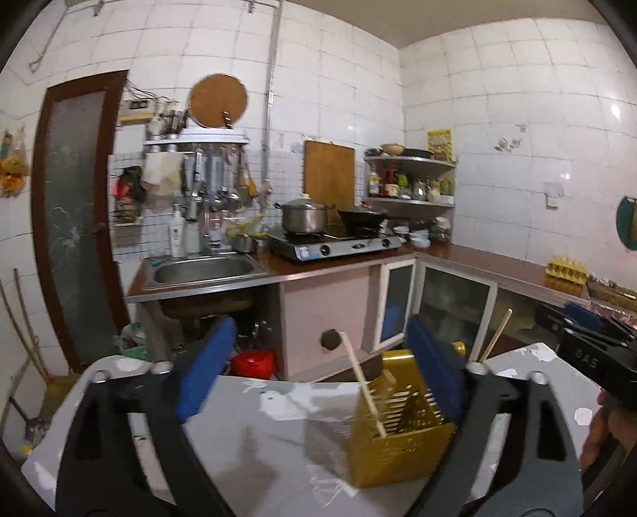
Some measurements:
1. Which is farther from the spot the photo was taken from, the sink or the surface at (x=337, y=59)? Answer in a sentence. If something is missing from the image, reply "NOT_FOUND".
Comparing the sink with the surface at (x=337, y=59), the object at greater depth is the surface at (x=337, y=59).
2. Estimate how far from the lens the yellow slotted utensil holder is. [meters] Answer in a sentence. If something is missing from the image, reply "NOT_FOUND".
The scene depth at the yellow slotted utensil holder is 0.16 m.
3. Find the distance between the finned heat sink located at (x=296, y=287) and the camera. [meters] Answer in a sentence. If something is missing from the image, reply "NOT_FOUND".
NOT_FOUND
